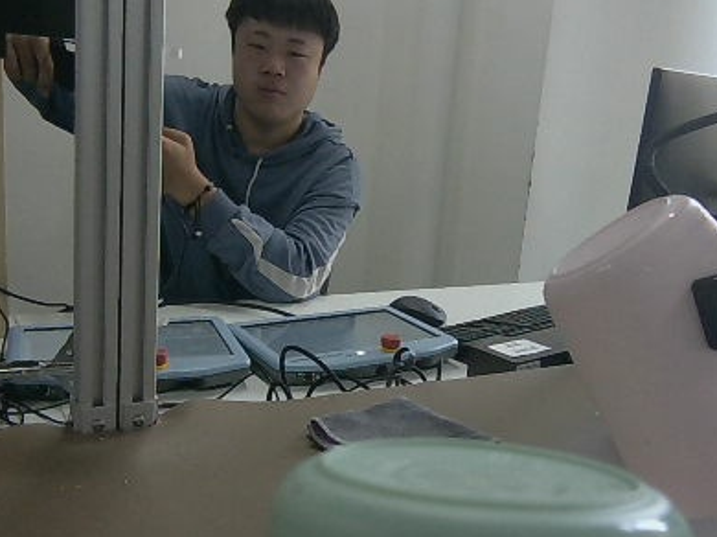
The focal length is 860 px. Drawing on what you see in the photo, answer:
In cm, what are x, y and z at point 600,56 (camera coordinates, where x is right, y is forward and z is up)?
(69.9, 247.0, 61.4)

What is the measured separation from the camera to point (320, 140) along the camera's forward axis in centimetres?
167.5

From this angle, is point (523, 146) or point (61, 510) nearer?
point (61, 510)

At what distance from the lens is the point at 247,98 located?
5.153ft

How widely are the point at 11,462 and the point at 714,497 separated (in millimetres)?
534

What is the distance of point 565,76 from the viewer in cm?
241.0

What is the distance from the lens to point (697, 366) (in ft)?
0.969

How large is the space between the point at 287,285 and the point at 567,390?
70.0 cm

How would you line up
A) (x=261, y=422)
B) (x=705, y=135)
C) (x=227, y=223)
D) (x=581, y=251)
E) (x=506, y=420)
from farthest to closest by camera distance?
1. (x=227, y=223)
2. (x=705, y=135)
3. (x=506, y=420)
4. (x=261, y=422)
5. (x=581, y=251)

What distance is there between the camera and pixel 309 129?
5.531 feet

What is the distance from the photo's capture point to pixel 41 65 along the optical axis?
4.079 ft

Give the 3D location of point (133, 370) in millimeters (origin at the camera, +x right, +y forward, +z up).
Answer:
(-186, 711, -85)

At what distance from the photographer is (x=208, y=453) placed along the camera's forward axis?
698 mm

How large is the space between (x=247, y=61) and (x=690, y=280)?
52.50 inches

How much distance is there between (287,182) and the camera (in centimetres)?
166.4

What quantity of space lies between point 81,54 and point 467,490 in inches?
24.68

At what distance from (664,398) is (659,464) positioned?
26 millimetres

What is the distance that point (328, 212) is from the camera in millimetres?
1614

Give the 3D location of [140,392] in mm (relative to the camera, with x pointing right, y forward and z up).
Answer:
(-182, 718, -104)

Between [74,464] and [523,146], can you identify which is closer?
[74,464]

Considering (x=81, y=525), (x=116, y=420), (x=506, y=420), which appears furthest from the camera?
(x=506, y=420)

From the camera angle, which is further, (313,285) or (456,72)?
(456,72)

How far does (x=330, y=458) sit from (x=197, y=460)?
615 mm
